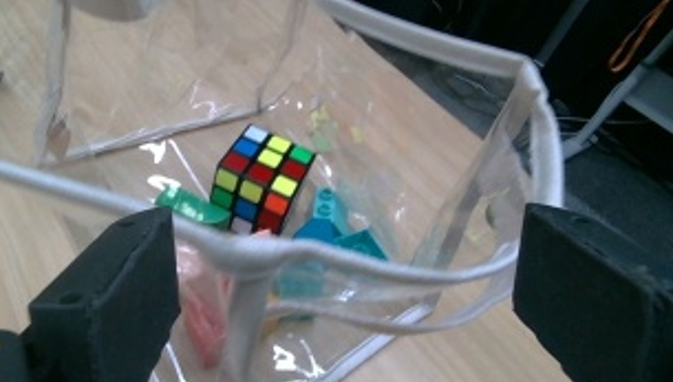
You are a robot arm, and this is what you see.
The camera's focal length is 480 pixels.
(1) At what distance from the camera does the point at (371,62) appear?
[A] 28 cm
[B] 14 cm
[C] 60 cm
Solution: C
(2) At what distance from the camera does the point at (3,49) appear?
[A] 86 cm
[B] 41 cm
[C] 180 cm
[D] 20 cm
Solution: B
(3) At what distance from the camera does the point at (382,376) appear?
[A] 8 cm
[B] 16 cm
[C] 31 cm
Solution: C
(4) At what distance from the camera does the point at (164,380) appear?
[A] 27 cm
[B] 17 cm
Solution: A
(5) At what distance from the camera does the point at (499,12) appear?
[A] 215 cm
[B] 327 cm
Solution: A
(6) At what distance from the camera does the point at (462,109) appear?
[A] 49 cm
[B] 96 cm
[C] 191 cm
[D] 24 cm
Solution: C
(7) Range to the point at (570,358)?
[A] 31 cm
[B] 16 cm
[C] 60 cm
[D] 8 cm
Solution: D
